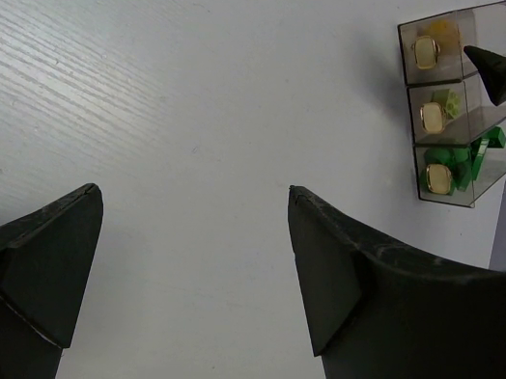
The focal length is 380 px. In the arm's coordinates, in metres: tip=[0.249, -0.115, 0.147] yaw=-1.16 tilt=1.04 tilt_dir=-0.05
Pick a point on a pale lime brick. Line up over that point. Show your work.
Pale lime brick: pixel (453, 102)
Spot straight below the gripper: (81, 175)
Offset right in the picture ~ 0.414 m
Offset up in the picture ~ 0.075 m
Picture right, in the arm's axes = (cos(yaw), sin(yaw)) = (cos(-1.16), sin(-1.16)) = (0.399, -0.917)
Picture up, in the arm's axes = (-sin(yaw), cos(yaw)) = (0.917, 0.399)
Move = offset right * picture right + offset up * picture up = 0.414 * (0.399, -0.917) + 0.075 * (0.917, 0.399) = (0.234, -0.350) m
Target = tip + move = (0.249, -0.115) + (0.234, -0.350) = (0.483, -0.465) m
Length of the move = sqrt(0.234**2 + (-0.350)**2) = 0.421 m
Already lined up (within 0.02 m)? 0.421 >= 0.02, so no
